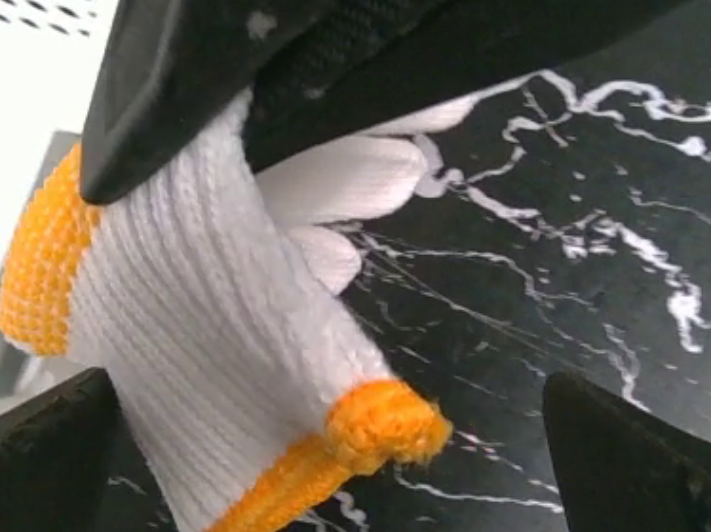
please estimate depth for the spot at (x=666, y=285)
25.4 cm

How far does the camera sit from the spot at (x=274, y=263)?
9.6 cm

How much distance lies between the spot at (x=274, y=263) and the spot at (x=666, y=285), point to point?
19.6 cm

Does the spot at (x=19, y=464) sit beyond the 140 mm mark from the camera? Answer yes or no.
no

